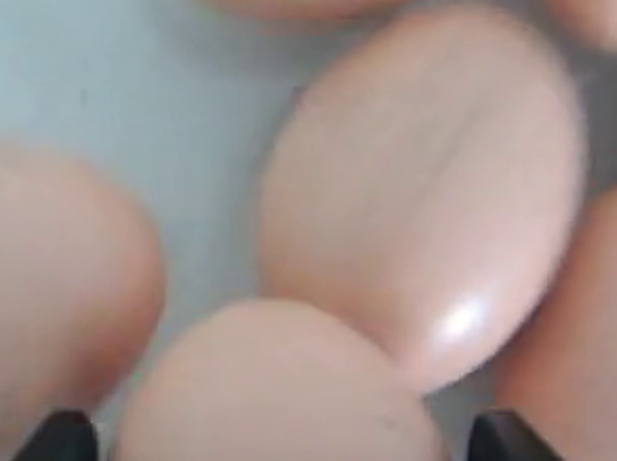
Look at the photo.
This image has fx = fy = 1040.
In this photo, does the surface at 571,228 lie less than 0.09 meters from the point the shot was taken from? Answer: No
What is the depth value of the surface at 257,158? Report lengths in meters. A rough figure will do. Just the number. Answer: 0.17
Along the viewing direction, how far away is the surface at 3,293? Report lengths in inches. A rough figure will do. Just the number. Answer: 5
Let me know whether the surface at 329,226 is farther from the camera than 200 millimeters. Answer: No
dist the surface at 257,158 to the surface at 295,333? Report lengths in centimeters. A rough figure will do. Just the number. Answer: 6
